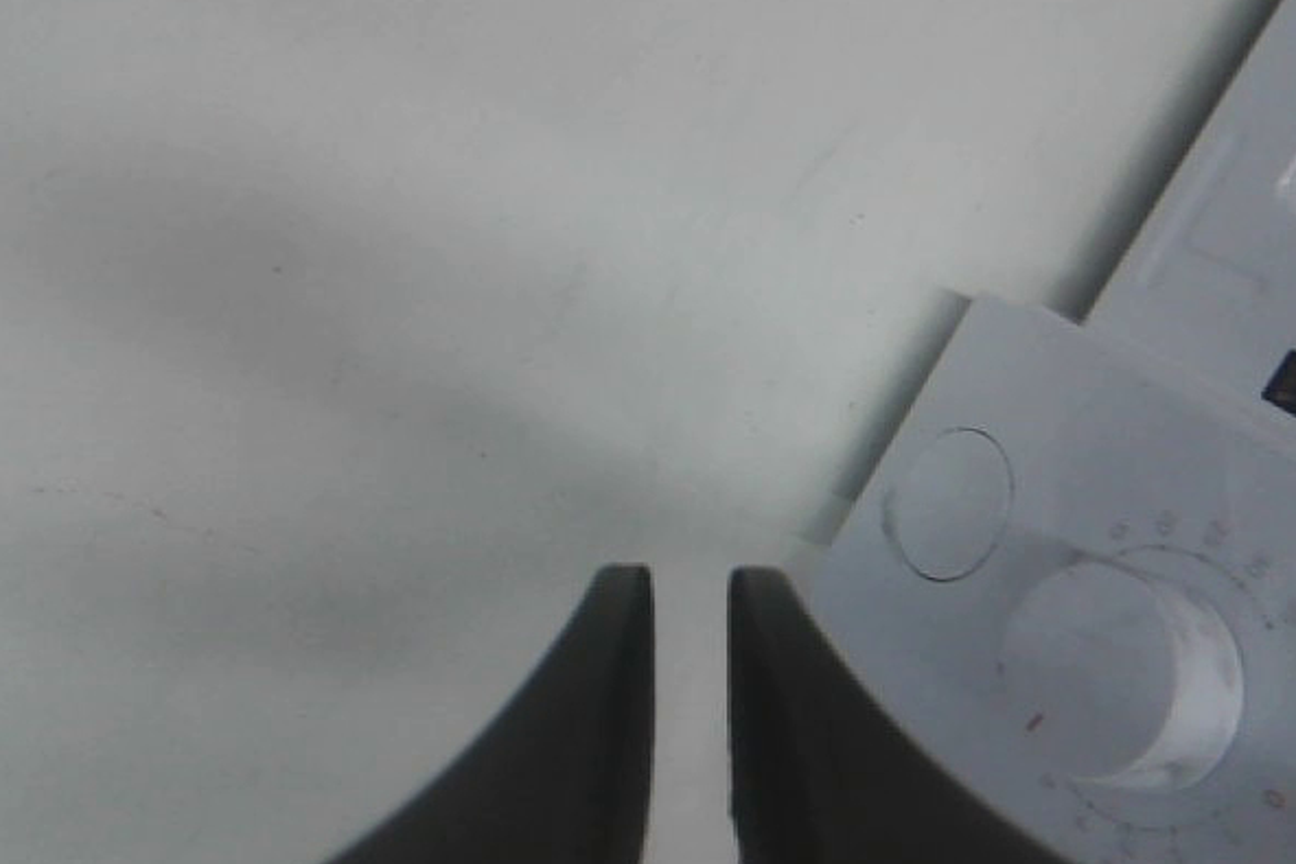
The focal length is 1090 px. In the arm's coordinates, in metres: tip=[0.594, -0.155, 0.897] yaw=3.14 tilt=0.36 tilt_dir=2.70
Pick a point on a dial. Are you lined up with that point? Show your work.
Dial: pixel (1117, 679)
Going straight down, the gripper lands at: (475, 210)
Gap right in the image ≈ 0.081 m
Gap up in the image ≈ -0.047 m
Image right, in the arm's axes = (cos(yaw), sin(yaw)) = (cos(3.14), sin(3.14)) = (-1.000, 0.002)
Image up, in the arm's axes = (-sin(yaw), cos(yaw)) = (-0.002, -1.000)
Move = gap right × image right + gap up × image up = 0.081 × (-1.000, 0.002) + (-0.047) × (-0.002, -1.000) = (-0.081, 0.047) m
Goal = tip + move = (0.594, -0.155) + (-0.081, 0.047) = (0.513, -0.108) m
Distance to move = √((-0.081)² + 0.047²) = 0.094 m
Lined up (within 0.02 m)? 0.094 ≥ 0.02, so no
